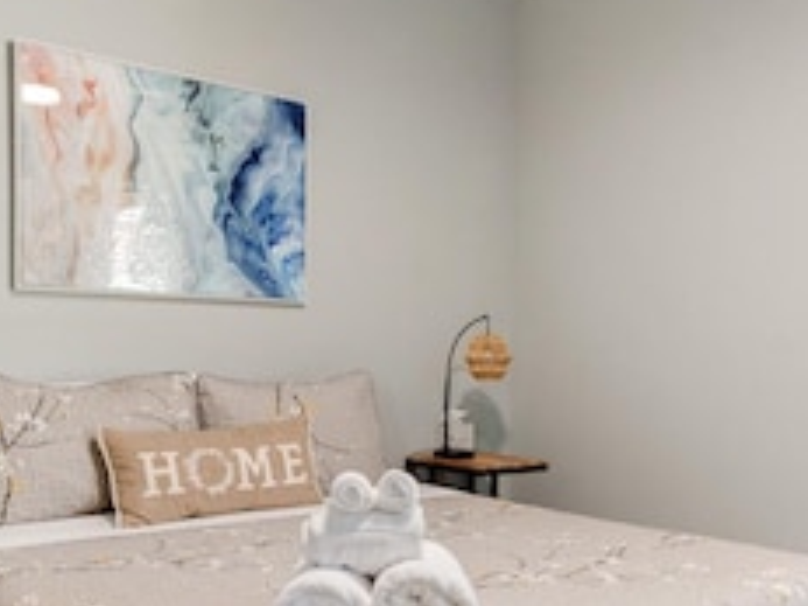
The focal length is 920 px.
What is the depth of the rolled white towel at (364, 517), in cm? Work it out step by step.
Endpoints: (307, 524), (426, 524)
Physical size ≈ 19.5 cm
Apparent size = 426 − 307 = 119 px
Distance from the camera = focal length × physical size ÷ apparent size = 920 × 19.5 ÷ 119 = 150.8 cm
